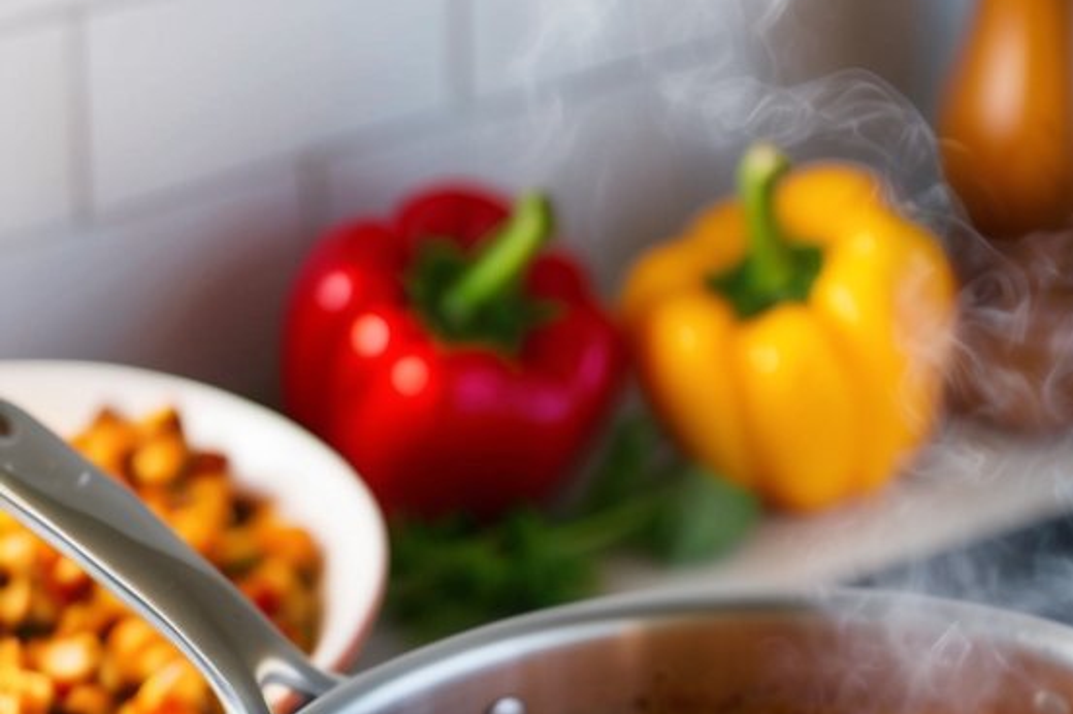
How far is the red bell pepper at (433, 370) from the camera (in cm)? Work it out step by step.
Edges: (280, 352), (626, 352)
True size ≈ 8.8 cm
Size in pixels = 626 - 280 = 346 px
Focal length ≈ 5680 px
Depth = focal length · true size / size in pixels = 5680 · 8.8 / 346 = 144.5 cm
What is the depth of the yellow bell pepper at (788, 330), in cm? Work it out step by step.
Edges: (690, 224), (917, 456)
True size ≈ 8.4 cm
Size in pixels = √((917 - 690)² + (456 - 224)²) = 325 px
Depth = focal length · true size / size in pixels = 5680 · 8.4 / 325 = 146.8 cm
